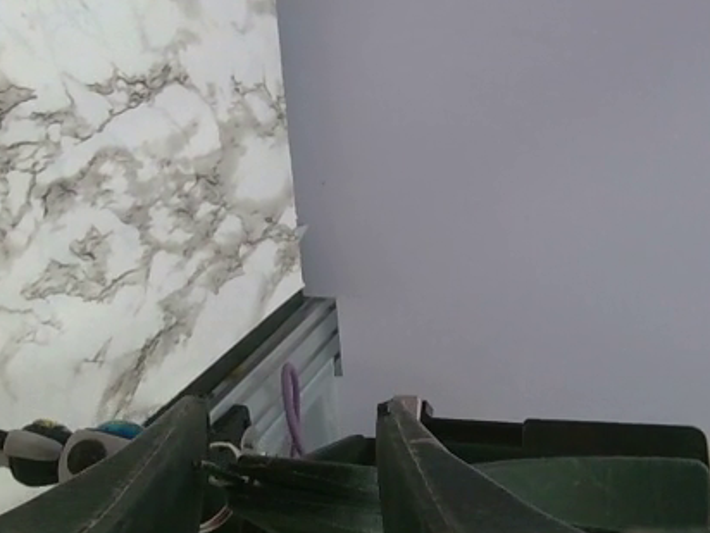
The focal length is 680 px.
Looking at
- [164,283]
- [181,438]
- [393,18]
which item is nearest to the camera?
[181,438]

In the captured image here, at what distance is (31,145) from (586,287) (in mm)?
481

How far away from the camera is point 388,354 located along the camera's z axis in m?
0.716

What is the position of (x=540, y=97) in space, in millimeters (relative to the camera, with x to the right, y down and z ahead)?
(155, -140, 589)

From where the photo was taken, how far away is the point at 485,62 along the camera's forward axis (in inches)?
23.36

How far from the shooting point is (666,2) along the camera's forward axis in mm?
541

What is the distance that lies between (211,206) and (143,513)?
0.427m

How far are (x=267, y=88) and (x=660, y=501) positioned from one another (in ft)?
1.572

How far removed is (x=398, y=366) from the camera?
71.7 centimetres

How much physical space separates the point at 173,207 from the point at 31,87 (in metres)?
0.133

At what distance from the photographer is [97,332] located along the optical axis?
15.04 inches

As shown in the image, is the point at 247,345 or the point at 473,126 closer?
the point at 247,345

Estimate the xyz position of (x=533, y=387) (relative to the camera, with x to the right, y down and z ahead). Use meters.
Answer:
(0.178, 0.121, 0.677)

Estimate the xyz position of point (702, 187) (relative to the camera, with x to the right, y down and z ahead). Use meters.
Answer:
(0.284, -0.064, 0.572)

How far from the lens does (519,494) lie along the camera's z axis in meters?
0.167

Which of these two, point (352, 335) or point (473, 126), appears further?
point (352, 335)

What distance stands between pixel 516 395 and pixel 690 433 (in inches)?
20.02

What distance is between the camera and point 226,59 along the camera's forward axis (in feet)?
1.684

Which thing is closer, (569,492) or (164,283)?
(569,492)

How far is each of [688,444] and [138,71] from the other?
0.361 metres

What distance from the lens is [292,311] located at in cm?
65.1

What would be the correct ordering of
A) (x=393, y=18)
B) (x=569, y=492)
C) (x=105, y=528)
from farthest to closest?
(x=393, y=18)
(x=569, y=492)
(x=105, y=528)

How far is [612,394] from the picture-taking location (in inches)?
25.72
